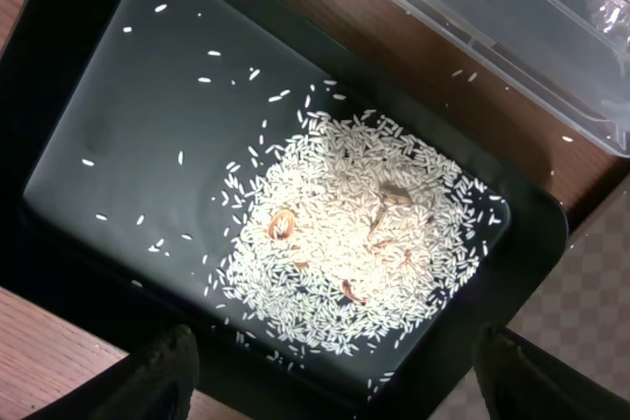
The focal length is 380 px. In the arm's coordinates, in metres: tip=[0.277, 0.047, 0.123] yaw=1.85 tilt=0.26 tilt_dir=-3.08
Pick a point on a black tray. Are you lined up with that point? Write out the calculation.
Black tray: at (71, 258)
Spot straight below the gripper: (318, 226)
Gap right in the picture ≈ -0.144 m
Gap up in the picture ≈ -0.020 m
Picture right, in the arm's axes = (cos(yaw), sin(yaw)) = (cos(1.85), sin(1.85)) = (-0.276, 0.961)
Picture up, in the arm's axes = (-sin(yaw), cos(yaw)) = (-0.961, -0.276)
Move = gap right × picture right + gap up × picture up = -0.144 × (-0.276, 0.961) + (-0.020) × (-0.961, -0.276) = (0.059, -0.133) m
New position = tip + move = (0.277, 0.047) + (0.059, -0.133) = (0.336, -0.086) m
Length of the move = √(0.059² + (-0.133)²) = 0.145 m
Lined up (within 0.02 m)? 0.145 ≥ 0.02, so no
